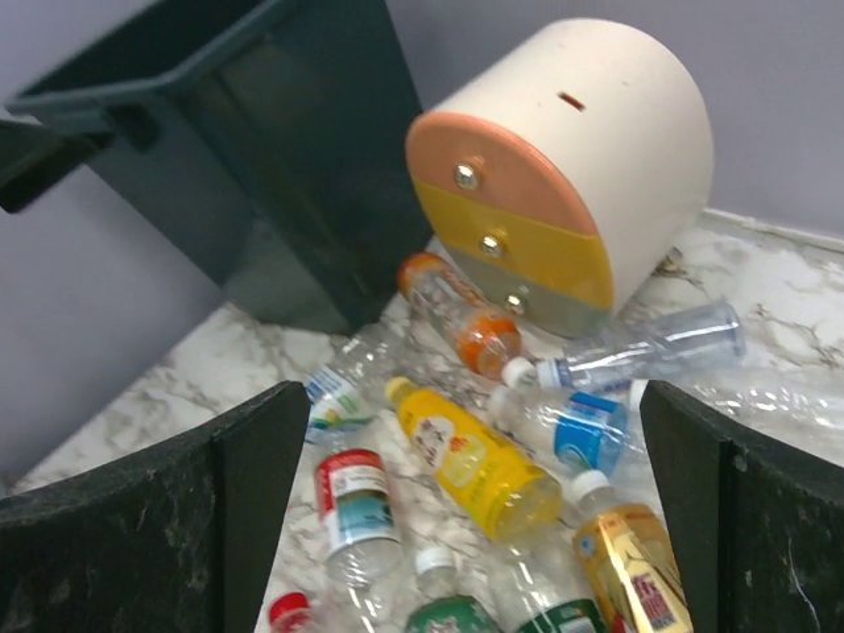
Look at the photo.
Question: Suppose the gripper slides to the right. Is it moving toward the red label near x=351, y=458? Answer yes or no.
Answer: No

Question: Quick check: is the green label near x=449, y=609 left or right of the hand in the frame?
Answer: left

Question: Picture-wise, is the yellow bottle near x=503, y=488 up or down from the green label near x=449, y=609?
Answer: up

Question: For a robot that picked up the red label near x=351, y=458, which way would it carry it to reach the yellow bottle, left or right in the frame?
Answer: right

